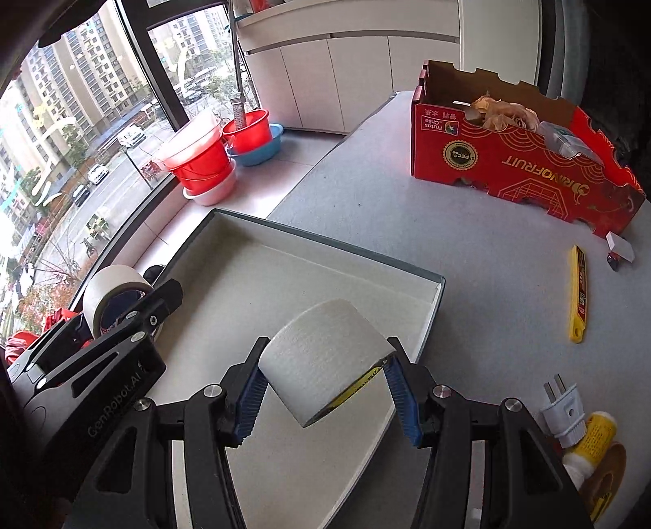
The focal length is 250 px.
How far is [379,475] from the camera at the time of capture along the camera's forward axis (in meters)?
0.12

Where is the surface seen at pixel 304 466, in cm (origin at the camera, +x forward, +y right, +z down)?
(12.4, -1.5, 11.8)

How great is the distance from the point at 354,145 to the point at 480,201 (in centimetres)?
17.0

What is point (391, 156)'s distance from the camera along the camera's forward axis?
26.4 cm

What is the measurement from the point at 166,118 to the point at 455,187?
58.43 inches

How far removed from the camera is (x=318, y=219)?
9.04 inches

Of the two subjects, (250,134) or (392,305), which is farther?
(250,134)

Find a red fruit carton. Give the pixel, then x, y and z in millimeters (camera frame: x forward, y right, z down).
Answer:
[521,167], at (165, 180, -103)

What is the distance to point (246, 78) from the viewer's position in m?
1.10

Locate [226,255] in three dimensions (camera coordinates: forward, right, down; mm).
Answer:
(221, -96, -21)

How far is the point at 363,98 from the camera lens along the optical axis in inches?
36.90

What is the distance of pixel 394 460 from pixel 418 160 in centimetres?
25.3

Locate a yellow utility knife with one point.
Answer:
[578,297]

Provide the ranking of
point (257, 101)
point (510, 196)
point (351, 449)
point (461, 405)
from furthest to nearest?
1. point (257, 101)
2. point (510, 196)
3. point (351, 449)
4. point (461, 405)

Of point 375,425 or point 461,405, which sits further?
point 375,425

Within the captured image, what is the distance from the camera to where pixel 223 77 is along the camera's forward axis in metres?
1.04

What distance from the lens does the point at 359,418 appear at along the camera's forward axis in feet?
0.44

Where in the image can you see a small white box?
(621, 246)

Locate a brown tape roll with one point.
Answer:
[606,476]

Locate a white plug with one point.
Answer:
(564, 411)

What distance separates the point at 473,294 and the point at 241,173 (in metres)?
1.39

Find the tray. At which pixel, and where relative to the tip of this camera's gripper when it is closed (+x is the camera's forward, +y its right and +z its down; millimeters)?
[326, 244], offset (43, -3, -59)

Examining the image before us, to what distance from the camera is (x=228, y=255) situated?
0.22 metres
